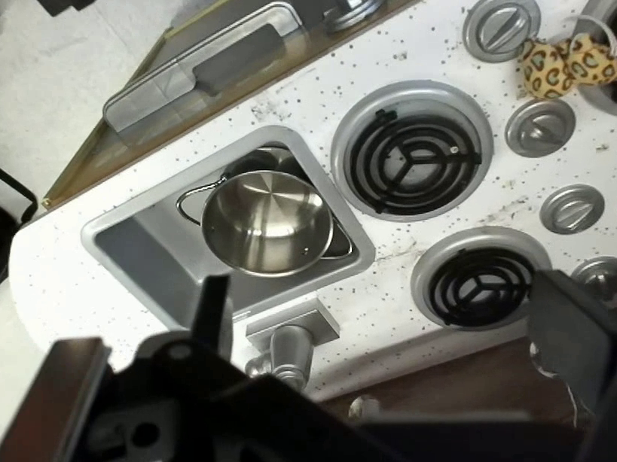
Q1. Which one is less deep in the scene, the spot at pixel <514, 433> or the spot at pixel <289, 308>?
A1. the spot at pixel <514, 433>

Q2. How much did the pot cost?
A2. The photo doesn't show what the pot cost.

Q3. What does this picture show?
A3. A robot's gripper is above a toy-like kitchen counter with a metal pot in a grey sink, a faucet, two black coil burners, several knobs and a spotted object near the corner.

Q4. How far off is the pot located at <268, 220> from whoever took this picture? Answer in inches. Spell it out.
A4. twenty-two inches

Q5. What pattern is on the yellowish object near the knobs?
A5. Leopard-like spots

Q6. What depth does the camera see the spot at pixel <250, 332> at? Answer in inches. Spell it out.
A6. twenty-five inches

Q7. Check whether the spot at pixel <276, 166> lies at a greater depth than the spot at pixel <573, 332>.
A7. yes

